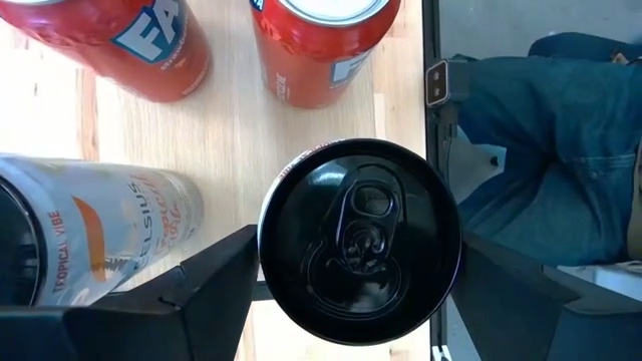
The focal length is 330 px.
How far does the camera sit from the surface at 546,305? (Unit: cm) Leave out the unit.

6.1

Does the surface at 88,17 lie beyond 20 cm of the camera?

no

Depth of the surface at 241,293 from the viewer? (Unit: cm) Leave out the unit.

8.6

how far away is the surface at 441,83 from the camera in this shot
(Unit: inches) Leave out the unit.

14.2

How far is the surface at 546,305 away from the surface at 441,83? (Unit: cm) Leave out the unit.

34.0

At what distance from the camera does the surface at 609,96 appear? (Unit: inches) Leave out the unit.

23.9

